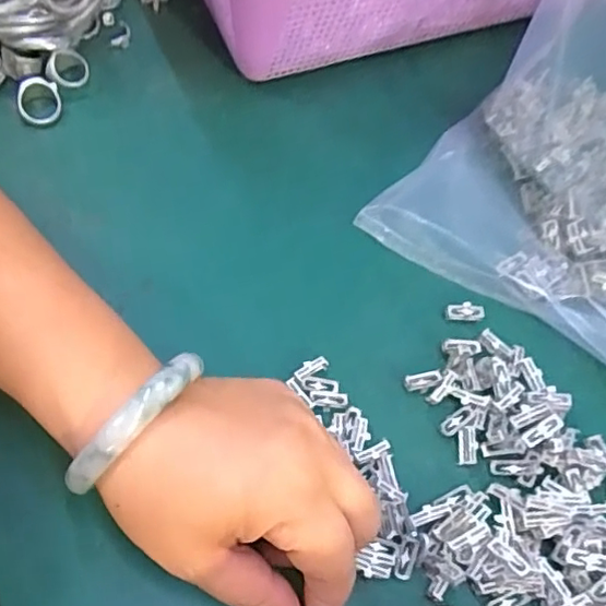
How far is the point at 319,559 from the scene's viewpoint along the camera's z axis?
199 mm

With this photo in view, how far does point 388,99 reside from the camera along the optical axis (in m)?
0.396

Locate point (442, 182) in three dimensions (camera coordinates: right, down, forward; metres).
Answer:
(0.063, -0.054, 0.356)

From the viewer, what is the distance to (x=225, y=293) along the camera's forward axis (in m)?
0.315

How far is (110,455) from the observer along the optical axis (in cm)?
19.4

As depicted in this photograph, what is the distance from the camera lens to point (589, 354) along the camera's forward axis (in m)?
0.323

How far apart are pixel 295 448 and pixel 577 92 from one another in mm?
274

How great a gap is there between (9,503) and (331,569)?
134 mm

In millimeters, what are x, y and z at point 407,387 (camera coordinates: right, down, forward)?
(43, 41, 295)

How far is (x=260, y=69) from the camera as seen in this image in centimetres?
37.0

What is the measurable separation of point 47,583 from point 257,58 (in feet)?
0.927

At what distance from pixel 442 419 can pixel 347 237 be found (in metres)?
0.103

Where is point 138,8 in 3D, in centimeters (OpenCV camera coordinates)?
(-10.5, -17.2, 40.2)

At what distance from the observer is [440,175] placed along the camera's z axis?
1.173 ft

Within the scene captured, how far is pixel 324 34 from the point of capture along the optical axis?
36.6 cm

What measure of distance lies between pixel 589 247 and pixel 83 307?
24.7cm

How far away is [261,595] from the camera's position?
0.693ft
